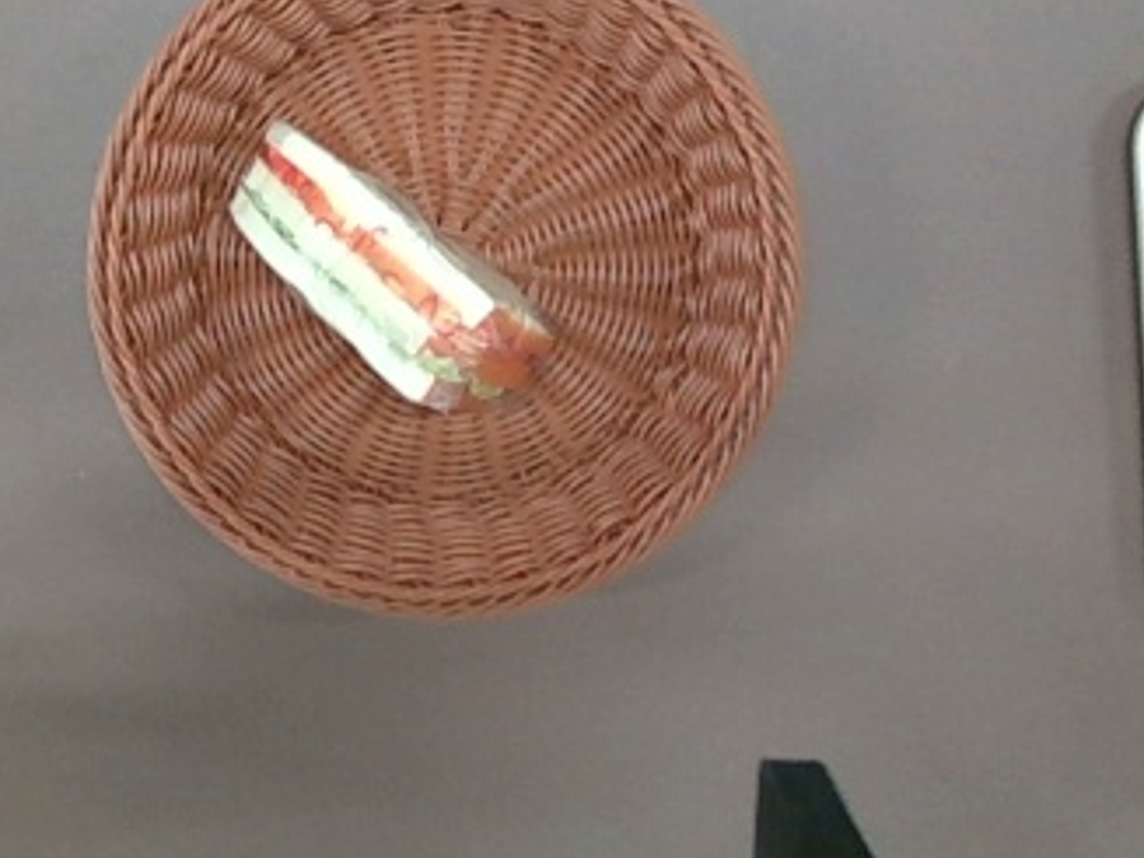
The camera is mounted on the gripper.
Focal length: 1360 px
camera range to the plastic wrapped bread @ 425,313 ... 495 mm
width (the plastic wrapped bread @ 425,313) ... 54 mm
